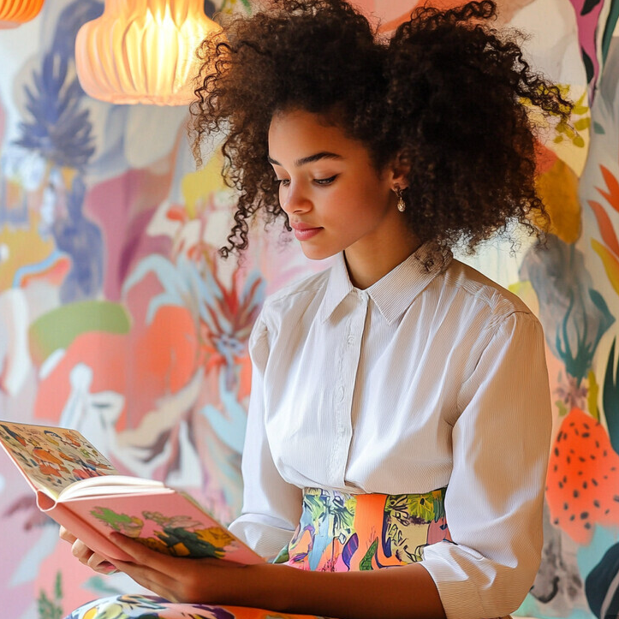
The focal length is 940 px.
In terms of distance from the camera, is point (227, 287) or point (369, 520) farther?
point (227, 287)

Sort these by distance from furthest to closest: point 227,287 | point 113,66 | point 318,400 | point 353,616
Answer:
point 227,287 > point 113,66 > point 318,400 > point 353,616

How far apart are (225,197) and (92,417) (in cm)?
70

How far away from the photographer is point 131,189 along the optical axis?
252cm

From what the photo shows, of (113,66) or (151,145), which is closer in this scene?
(113,66)

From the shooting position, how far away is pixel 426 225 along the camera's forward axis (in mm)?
1556

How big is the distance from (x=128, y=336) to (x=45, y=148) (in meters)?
0.55

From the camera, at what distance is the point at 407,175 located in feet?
5.04

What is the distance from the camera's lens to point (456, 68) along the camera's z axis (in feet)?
4.99

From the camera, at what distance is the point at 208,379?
250cm

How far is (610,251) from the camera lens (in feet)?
6.05

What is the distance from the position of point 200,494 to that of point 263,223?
0.74 meters

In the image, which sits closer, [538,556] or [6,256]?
[538,556]

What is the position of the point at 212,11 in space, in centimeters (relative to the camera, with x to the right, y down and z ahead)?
(-25, -78, 245)

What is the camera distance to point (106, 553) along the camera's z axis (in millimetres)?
1250

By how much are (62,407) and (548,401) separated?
1.52m

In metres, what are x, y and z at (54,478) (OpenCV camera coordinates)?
(-0.32, 0.21, 1.19)

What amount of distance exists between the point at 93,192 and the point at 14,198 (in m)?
0.21

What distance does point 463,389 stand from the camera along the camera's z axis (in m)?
1.43

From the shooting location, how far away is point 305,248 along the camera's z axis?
5.05 ft

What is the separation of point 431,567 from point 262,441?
20.0 inches

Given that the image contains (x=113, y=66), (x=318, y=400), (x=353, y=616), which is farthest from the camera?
(x=113, y=66)

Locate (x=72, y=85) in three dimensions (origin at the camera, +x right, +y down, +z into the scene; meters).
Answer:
(-0.63, -0.60, 2.49)
